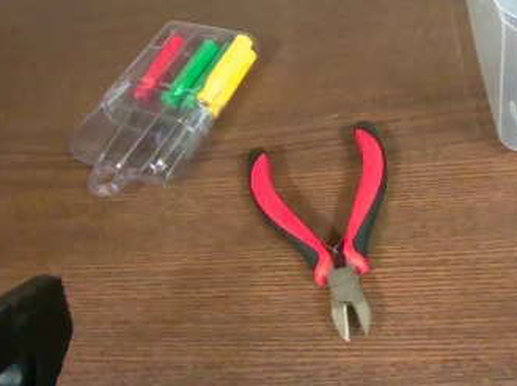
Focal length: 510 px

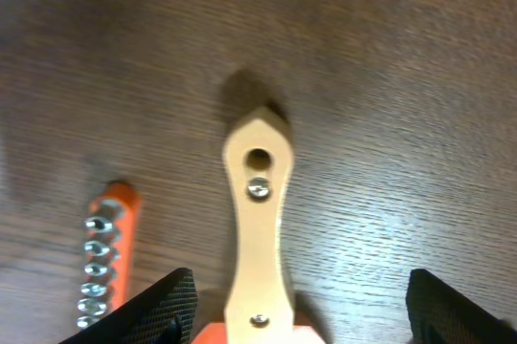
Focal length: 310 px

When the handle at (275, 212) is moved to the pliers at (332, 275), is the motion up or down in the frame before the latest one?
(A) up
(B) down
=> B
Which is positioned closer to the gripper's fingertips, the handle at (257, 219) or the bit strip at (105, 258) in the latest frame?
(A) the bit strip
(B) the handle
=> B
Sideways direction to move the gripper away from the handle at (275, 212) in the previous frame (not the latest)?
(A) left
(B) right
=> B
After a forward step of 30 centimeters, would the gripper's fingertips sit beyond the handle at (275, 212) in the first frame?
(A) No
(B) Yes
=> B
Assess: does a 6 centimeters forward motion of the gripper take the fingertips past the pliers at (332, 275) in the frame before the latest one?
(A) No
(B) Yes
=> A
